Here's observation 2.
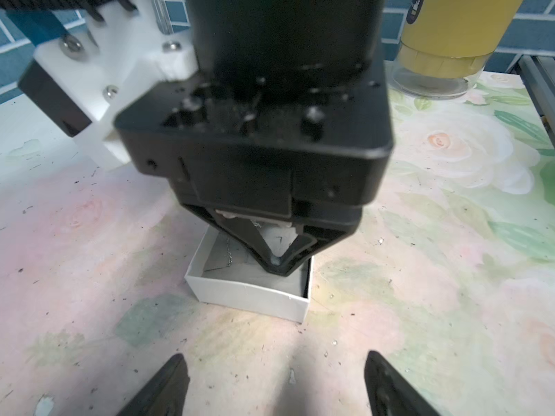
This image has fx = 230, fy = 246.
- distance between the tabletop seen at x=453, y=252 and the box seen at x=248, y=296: 15.4 centimetres
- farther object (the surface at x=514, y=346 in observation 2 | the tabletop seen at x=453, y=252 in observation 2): the tabletop seen at x=453, y=252 in observation 2
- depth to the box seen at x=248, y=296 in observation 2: 13.2 centimetres
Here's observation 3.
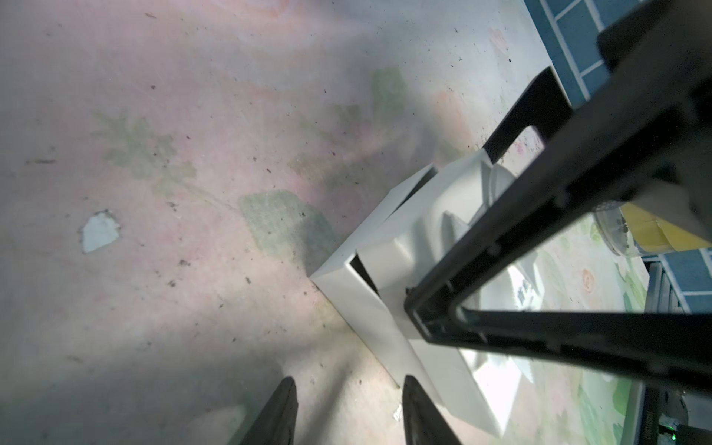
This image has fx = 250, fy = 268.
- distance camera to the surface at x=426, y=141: 17.0 centimetres
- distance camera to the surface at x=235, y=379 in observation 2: 12.3 centimetres
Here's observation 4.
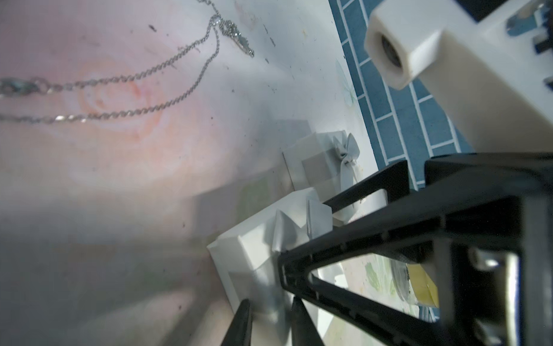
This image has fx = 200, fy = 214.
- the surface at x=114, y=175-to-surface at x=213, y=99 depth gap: 5.1 centimetres
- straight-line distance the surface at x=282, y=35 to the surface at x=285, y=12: 4.3 centimetres
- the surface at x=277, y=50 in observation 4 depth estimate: 21.3 centimetres
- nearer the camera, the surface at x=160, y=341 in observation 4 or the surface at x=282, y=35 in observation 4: the surface at x=160, y=341 in observation 4
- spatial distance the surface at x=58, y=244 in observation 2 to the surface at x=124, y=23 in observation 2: 17.4 centimetres
